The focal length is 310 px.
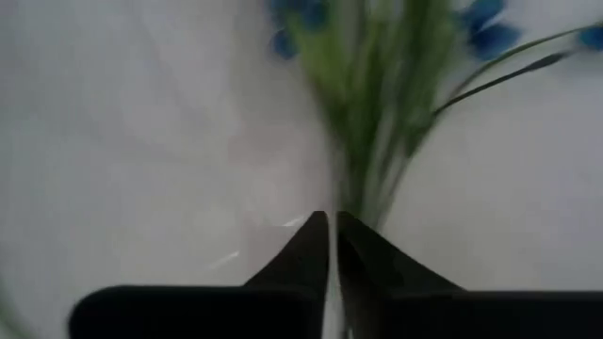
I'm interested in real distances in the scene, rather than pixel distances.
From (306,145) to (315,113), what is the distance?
0.060ft

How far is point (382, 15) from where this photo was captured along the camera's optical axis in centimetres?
16.5

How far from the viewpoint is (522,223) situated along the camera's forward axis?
0.145m

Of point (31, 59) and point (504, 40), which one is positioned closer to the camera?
point (504, 40)

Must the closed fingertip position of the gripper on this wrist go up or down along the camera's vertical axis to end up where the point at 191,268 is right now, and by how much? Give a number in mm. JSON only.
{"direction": "down", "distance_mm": 35}

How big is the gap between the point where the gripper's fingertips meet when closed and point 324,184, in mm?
54

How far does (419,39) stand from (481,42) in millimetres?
32

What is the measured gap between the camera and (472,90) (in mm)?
158

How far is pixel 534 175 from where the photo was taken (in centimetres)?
14.8

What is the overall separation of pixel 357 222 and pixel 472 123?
0.332 feet

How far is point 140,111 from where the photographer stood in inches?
7.30

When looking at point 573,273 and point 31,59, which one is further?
point 31,59

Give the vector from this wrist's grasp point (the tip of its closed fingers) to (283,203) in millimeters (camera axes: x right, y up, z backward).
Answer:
(-21, 1, -55)

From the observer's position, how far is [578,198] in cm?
14.4

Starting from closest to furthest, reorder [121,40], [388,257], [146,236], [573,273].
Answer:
[388,257] → [573,273] → [146,236] → [121,40]

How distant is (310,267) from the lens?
0.214 feet

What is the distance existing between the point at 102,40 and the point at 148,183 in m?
0.103

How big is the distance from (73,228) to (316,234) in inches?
6.74

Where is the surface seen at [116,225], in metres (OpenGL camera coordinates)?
(-0.109, -0.031, -0.177)

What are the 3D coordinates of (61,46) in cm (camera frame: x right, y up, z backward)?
(-16.1, 8.3, -20.2)

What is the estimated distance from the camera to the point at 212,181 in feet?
0.564

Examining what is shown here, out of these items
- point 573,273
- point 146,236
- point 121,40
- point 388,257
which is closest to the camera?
point 388,257

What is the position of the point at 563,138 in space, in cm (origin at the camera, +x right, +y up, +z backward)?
(12.7, 1.6, -14.8)

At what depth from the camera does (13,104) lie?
20.1 centimetres

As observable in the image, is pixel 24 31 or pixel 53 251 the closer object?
pixel 53 251

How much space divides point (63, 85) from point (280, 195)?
0.532 ft

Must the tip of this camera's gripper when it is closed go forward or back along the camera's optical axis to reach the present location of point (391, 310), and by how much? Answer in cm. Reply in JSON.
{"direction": "back", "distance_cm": 5.4}
